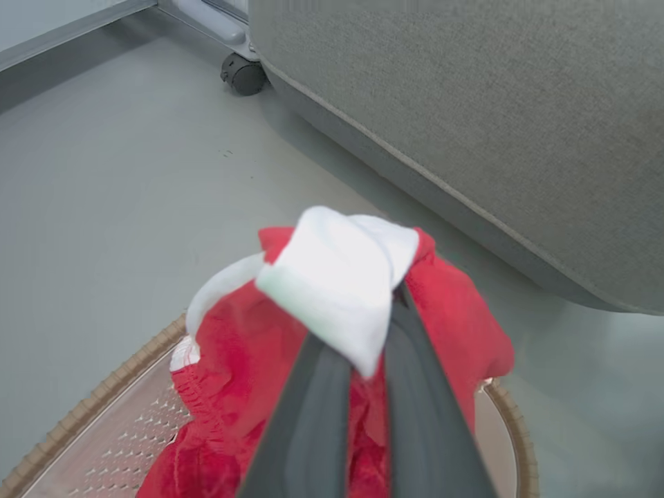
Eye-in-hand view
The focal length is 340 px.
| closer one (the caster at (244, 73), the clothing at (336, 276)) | clothing |
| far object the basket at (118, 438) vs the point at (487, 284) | point at (487, 284) |
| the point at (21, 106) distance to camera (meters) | 0.460 |
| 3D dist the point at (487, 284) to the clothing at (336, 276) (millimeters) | 407 |
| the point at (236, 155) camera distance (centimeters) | 46.7 |
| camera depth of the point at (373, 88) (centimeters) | 31.4 |
